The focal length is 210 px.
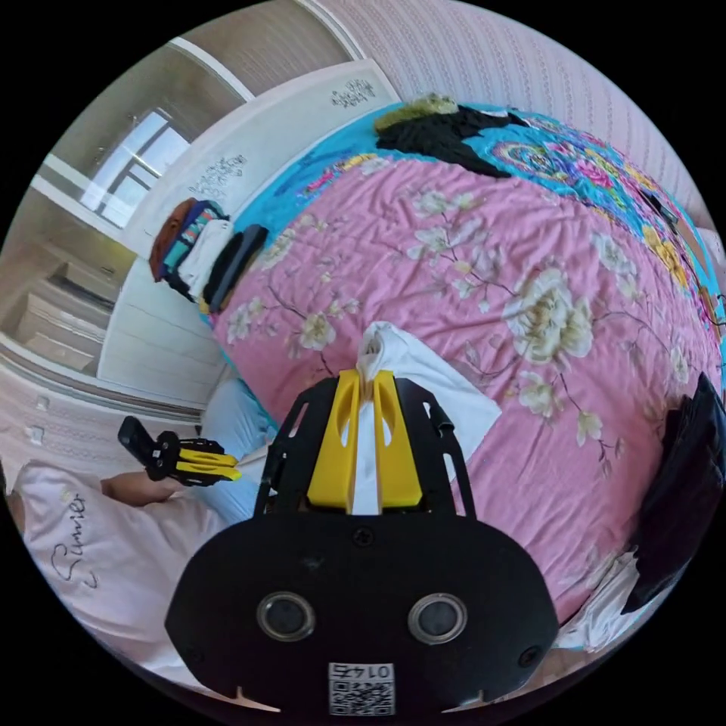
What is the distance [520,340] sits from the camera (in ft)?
1.041

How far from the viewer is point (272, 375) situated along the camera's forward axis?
0.511 m

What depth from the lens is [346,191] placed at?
1.968 ft

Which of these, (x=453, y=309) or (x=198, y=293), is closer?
(x=453, y=309)

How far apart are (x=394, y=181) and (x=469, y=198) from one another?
26.5 centimetres

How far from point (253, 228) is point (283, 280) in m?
0.392

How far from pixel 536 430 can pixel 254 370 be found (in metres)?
0.657

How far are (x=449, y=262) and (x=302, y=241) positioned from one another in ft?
1.597

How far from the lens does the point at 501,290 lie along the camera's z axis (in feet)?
1.156

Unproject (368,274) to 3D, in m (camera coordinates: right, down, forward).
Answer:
(0.011, -0.221, 0.464)

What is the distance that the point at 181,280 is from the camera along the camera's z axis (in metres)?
0.627

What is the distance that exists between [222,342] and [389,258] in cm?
62.2

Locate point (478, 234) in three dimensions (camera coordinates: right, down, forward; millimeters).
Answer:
(264, -312, 389)

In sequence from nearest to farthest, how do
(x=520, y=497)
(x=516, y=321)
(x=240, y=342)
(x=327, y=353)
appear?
(x=520, y=497) → (x=516, y=321) → (x=327, y=353) → (x=240, y=342)

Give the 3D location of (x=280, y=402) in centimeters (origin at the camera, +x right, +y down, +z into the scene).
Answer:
(-20.3, 8.0, 48.9)

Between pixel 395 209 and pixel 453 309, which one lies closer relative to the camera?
pixel 453 309

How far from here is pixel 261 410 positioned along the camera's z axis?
638 mm

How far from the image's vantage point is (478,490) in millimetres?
280

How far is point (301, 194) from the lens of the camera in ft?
2.484

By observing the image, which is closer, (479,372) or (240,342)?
(479,372)

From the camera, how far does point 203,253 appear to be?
2.056 feet

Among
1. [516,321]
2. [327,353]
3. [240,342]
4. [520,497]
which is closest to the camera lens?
[520,497]

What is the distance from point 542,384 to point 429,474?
0.353 meters
